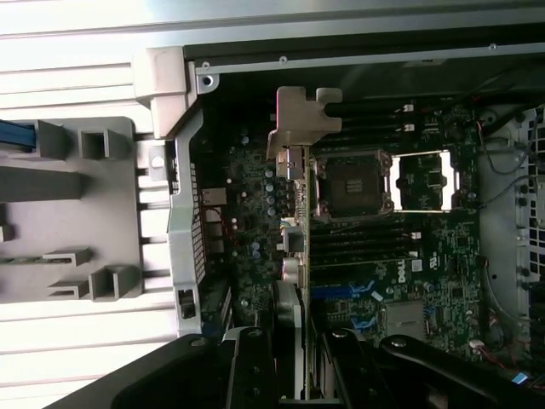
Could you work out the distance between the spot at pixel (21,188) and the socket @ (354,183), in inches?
Roughly 12.4 inches.
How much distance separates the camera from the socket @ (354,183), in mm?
The depth is 368 millimeters.
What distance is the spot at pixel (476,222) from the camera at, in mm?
Approximately 378 millimeters.
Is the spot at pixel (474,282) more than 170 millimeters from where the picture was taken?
Yes.
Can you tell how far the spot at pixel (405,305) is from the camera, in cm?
It's roughly 37.7 centimeters from the lens.
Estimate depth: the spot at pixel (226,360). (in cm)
The depth is 10.1 centimeters.
